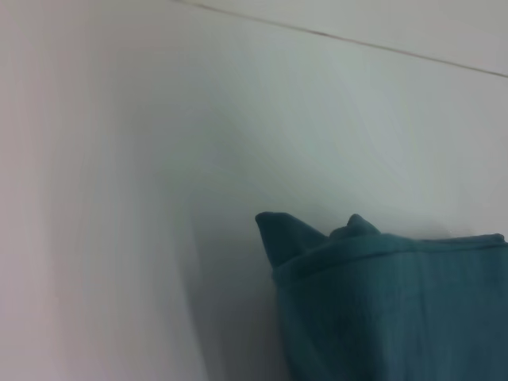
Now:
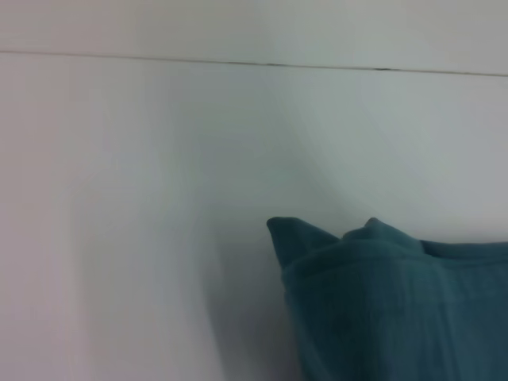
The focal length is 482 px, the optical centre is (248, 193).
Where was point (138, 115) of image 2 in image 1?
[39, 38]
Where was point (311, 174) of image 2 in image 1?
[233, 130]
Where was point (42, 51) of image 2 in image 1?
out of view
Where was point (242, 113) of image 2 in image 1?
[163, 56]
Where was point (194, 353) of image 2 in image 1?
[74, 305]
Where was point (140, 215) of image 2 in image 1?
[26, 148]
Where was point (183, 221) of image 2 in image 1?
[79, 160]
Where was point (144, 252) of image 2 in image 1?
[27, 190]
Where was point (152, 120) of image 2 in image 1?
[54, 45]
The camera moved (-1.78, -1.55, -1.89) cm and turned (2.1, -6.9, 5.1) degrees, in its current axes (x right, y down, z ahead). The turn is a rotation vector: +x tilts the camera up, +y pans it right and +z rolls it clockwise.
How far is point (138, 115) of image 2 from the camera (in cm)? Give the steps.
Match in image 1: (39, 38)
Lens distortion: small
With the camera's turn undone = (39, 38) rotated by (-2.1, 6.9, -5.1) degrees = (95, 79)
Disparity in x = 95 - 138 = -43 px
Pixels from centre = 95 - 248 = -153 px
Depth = (focal length × move right - pixels from centre × move ahead) / disparity = (482 × (-1.78) - (-153) × (-1.89)) / (-43) = (-857.96 - 289.17) / (-43) = -1147.13 / (-43) = 26.7 cm
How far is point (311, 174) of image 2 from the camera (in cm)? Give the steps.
Match in image 1: (233, 130)
Lens distortion: small
With the camera's turn undone = (233, 130) rotated by (-2.1, 6.9, -5.1) degrees = (286, 147)
Disparity in y = 147 - 174 = -27 px
Pixels from centre = 147 - 193 = -46 px
Depth = (focal length × move down - pixels from centre × move ahead) / disparity = (482 × (-1.55) - (-46) × (-1.89)) / (-27) = (-747.1 - 86.94) / (-27) = -834.04 / (-27) = 30.9 cm
